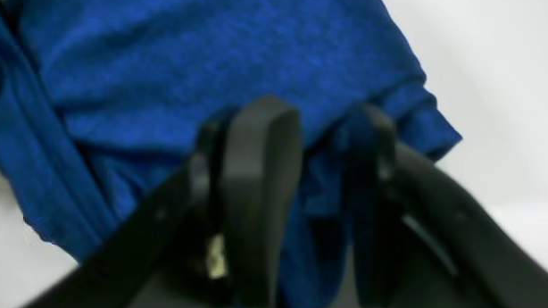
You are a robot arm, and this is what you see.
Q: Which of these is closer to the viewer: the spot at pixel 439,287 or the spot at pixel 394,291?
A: the spot at pixel 439,287
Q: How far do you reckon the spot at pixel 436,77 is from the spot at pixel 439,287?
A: 133 millimeters
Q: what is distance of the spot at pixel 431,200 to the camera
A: 80 millimeters
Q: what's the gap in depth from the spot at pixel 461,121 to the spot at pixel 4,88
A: 41 millimeters
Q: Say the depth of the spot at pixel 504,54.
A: 179 millimeters
